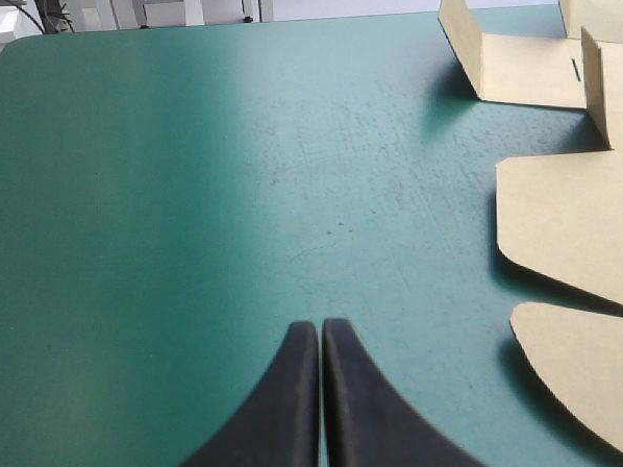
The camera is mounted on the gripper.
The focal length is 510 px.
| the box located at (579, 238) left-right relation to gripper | Right |
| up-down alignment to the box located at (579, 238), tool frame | Down 8 cm |
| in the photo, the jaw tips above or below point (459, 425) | Above |
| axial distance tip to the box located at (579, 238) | 26 cm |
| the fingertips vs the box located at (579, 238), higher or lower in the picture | Lower |
